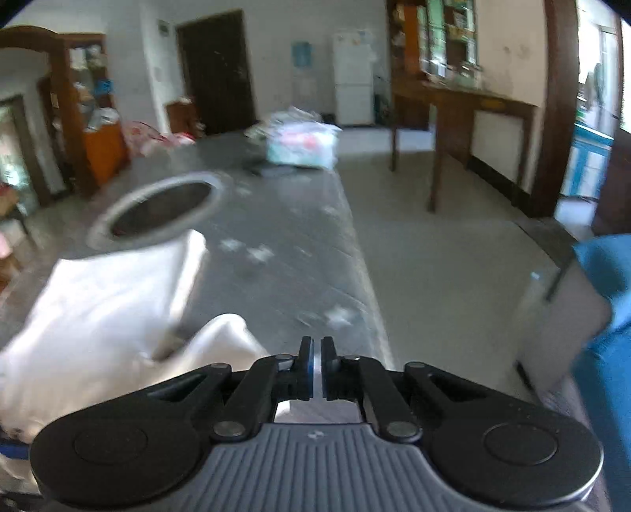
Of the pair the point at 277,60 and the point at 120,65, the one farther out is the point at 277,60.
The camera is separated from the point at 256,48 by 3.22 metres.
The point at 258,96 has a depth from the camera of 3.71 metres.
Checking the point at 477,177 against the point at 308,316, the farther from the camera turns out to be the point at 477,177.
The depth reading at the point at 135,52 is 2.25 metres.
